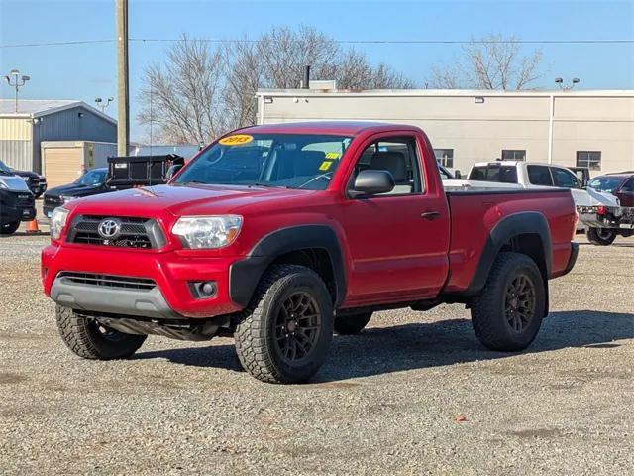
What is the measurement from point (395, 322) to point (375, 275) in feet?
9.75

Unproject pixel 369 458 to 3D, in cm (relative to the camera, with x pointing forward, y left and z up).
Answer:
(566, -28, -116)

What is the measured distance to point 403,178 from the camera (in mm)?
8852

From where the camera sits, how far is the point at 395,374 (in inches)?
322

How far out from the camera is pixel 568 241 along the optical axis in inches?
405

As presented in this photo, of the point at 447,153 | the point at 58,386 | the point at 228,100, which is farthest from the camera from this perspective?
the point at 228,100

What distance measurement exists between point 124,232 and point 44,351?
6.74 ft

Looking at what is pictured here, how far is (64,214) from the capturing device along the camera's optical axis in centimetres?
772

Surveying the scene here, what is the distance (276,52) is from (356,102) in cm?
2077

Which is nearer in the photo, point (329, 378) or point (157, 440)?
point (157, 440)

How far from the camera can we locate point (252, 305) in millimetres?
7355

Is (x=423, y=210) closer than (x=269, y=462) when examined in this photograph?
No

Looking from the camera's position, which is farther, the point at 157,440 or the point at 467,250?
the point at 467,250

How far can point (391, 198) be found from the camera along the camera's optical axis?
27.6 ft

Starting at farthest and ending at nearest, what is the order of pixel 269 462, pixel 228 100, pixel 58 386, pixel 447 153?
pixel 228 100, pixel 447 153, pixel 58 386, pixel 269 462

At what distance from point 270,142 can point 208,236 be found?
5.69ft

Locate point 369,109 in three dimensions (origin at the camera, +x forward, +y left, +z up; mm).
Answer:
(43531, -2106, 5195)

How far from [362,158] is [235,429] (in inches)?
119

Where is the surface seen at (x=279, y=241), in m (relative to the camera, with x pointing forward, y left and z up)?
(7.39, 0.26, -0.02)

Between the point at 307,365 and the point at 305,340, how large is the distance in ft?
0.60

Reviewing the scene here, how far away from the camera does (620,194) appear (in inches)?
1006

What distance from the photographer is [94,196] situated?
25.9ft

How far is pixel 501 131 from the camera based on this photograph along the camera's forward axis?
4400cm
